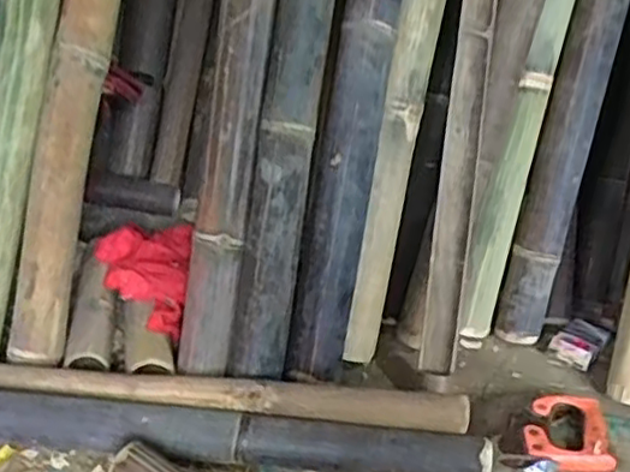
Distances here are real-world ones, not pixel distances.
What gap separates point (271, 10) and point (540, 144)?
1.309 feet

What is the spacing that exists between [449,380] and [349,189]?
27.4cm

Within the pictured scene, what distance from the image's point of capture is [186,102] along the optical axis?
4.373 feet

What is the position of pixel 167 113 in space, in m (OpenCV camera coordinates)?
(-0.252, -0.209, 1.354)

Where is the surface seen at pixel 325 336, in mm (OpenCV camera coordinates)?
(13, 124, 951)

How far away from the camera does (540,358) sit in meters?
1.061

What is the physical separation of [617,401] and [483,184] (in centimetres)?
33.0

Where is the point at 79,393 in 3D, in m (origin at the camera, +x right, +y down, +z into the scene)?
(-0.257, 0.173, 0.850)

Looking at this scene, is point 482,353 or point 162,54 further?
point 162,54

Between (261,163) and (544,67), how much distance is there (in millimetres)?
388

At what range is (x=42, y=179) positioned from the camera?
912 millimetres

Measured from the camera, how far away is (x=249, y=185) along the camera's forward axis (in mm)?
891

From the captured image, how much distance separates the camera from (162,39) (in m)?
1.366

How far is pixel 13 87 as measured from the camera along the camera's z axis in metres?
0.904

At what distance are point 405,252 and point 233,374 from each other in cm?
29.4

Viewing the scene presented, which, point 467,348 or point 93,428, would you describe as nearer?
point 93,428

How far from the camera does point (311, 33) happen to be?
2.852 feet

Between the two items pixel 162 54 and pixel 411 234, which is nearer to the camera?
pixel 411 234

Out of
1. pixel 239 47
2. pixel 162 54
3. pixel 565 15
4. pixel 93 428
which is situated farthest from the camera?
pixel 162 54

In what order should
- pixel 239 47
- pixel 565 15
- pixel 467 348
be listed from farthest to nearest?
1. pixel 467 348
2. pixel 565 15
3. pixel 239 47

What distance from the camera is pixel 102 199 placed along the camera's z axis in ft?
4.256

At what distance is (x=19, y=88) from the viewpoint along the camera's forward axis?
90.6 centimetres

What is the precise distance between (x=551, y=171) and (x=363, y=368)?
0.361m
